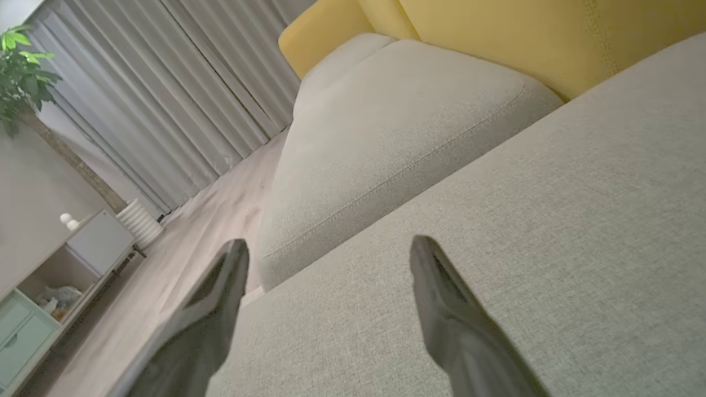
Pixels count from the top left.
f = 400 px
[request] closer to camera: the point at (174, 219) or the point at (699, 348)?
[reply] the point at (699, 348)
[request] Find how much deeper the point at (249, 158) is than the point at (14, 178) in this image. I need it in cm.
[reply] roughly 98 cm
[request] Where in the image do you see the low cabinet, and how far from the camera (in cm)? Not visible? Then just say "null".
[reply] (5, 333), 178 cm
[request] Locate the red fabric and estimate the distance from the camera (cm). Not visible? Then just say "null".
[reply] null
